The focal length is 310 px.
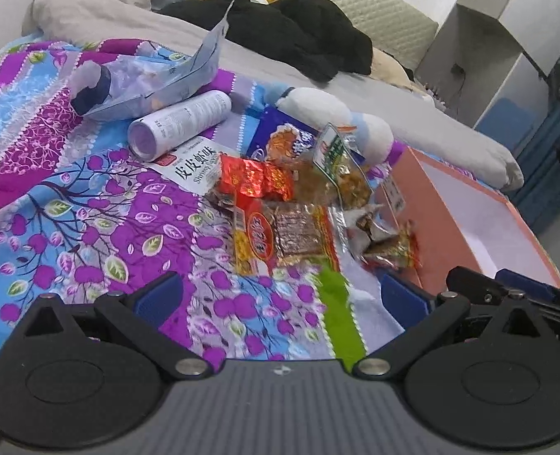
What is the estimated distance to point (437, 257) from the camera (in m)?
0.362

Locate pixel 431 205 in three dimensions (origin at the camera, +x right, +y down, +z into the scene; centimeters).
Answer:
(21.1, -2.8, 39.6)

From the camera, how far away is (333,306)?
0.336m

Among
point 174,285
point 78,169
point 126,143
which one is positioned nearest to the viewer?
point 174,285

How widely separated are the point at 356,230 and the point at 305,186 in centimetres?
9.7

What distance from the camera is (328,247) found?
390mm

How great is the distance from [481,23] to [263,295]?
2.408 m

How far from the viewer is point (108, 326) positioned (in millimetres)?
79

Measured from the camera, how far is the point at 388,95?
3.000ft

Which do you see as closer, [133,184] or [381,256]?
[133,184]

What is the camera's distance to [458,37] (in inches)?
67.28

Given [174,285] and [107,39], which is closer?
[174,285]

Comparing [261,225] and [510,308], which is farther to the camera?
[261,225]

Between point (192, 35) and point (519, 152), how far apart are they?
8.894ft

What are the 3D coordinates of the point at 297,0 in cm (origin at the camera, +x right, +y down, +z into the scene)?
(5.6, -72.5, 80.1)

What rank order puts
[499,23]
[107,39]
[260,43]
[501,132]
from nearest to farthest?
[107,39] < [260,43] < [499,23] < [501,132]

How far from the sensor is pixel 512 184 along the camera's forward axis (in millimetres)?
1086

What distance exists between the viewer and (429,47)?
5.826ft

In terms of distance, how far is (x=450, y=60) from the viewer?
1.849m

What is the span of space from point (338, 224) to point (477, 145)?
91.7 centimetres

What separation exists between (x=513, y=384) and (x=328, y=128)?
441 millimetres

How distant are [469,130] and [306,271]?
112.8 cm

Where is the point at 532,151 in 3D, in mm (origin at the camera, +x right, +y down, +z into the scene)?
(2168, -599, 1944)
